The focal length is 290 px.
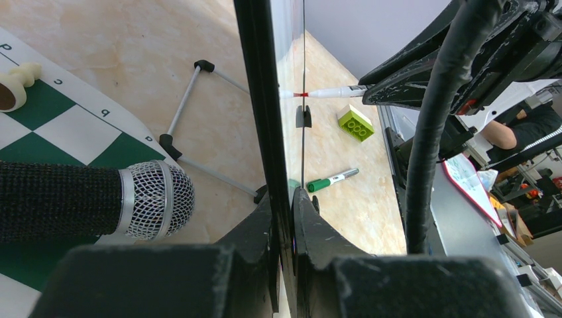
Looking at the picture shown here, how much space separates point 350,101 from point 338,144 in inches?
8.45

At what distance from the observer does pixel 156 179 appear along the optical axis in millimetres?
169

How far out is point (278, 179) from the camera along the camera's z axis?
0.084m

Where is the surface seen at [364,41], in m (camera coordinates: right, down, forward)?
(0.218, -0.327, 0.791)

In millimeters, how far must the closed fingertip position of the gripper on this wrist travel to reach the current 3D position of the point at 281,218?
53

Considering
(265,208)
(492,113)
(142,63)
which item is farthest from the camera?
(492,113)

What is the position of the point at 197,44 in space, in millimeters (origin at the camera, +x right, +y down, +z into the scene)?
(-112, -145, 361)

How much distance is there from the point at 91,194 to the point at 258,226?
0.108m

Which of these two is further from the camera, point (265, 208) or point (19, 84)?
point (19, 84)

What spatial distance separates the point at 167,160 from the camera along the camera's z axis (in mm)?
232

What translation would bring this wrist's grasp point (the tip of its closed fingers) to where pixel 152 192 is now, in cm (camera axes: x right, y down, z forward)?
(-7.8, 0.0, 1.6)

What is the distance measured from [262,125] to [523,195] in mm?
6323

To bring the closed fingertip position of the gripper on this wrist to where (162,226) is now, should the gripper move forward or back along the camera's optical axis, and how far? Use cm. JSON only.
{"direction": "forward", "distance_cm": 2.0}

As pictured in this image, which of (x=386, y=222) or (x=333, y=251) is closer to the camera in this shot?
(x=333, y=251)

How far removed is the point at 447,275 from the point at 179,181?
0.169 m

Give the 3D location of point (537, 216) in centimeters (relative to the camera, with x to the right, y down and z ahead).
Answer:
(399.9, 92.1, 449.0)

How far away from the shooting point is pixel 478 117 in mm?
517

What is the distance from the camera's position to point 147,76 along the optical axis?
0.903 ft

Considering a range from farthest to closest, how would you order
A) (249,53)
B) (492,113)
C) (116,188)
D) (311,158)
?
(492,113), (311,158), (116,188), (249,53)

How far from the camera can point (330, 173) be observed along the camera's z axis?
1.362ft

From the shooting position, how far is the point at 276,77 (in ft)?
0.216

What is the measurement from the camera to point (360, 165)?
1.632 feet

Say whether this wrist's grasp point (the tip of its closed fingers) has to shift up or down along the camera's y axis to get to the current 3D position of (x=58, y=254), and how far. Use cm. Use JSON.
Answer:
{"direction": "down", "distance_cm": 3.4}

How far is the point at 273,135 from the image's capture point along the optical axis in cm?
7.5

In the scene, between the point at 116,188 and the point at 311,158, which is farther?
the point at 311,158

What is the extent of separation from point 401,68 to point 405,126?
66.9cm

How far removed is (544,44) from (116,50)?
0.344 metres
